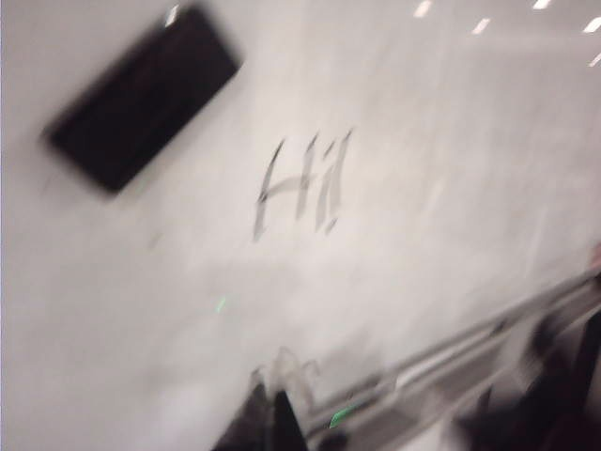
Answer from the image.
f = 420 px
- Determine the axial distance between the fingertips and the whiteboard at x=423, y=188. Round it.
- 40 centimetres
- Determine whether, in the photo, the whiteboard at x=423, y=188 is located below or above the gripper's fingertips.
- above
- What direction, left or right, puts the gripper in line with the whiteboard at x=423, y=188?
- right
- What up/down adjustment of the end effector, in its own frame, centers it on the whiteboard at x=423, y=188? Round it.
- 12 centimetres down
